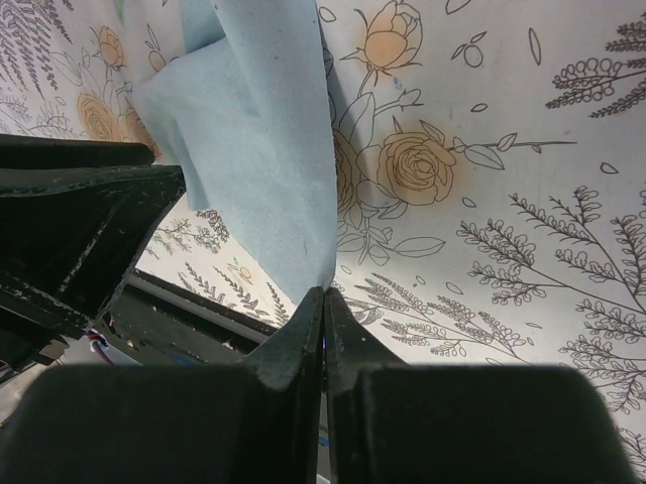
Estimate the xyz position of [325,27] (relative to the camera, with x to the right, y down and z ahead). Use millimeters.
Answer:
(0, -67, 120)

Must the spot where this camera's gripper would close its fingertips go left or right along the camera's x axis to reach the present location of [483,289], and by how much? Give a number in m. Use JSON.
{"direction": "right", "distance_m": 0.058}

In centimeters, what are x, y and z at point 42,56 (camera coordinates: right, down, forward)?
(-15.7, -10.5, 21.7)

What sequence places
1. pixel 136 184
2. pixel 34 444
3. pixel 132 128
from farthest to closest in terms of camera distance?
pixel 132 128 > pixel 136 184 > pixel 34 444

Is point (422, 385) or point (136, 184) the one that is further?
point (136, 184)

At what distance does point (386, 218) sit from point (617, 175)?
0.071 metres

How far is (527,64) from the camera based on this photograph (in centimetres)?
9.7

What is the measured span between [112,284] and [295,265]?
7.9cm

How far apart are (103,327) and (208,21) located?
1.296 feet

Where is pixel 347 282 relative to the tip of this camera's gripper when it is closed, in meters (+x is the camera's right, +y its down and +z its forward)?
(0.011, -0.003, 0.030)

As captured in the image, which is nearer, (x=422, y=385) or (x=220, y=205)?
(x=422, y=385)

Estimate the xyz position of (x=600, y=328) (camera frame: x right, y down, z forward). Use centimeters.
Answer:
(8.7, 2.6, 12.4)

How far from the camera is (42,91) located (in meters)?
0.238

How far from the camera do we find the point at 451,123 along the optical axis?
0.378ft

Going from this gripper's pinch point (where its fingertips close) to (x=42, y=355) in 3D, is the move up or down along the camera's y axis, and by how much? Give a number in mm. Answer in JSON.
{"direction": "down", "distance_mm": 22}

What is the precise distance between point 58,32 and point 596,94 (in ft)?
0.773

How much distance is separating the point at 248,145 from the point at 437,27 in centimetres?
8.2

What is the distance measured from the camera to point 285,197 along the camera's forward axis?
0.157 m

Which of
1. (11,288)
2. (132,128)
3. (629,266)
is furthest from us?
(132,128)

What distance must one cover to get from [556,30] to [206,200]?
15.3 cm

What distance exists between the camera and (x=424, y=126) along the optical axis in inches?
4.74

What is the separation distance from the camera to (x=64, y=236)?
152mm

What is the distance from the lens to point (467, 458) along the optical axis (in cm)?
2.9

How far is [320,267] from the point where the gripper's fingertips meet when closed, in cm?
1.2

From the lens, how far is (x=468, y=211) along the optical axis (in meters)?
0.127

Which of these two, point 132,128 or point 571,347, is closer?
point 571,347

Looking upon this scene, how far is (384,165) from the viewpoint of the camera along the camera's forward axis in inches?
5.33
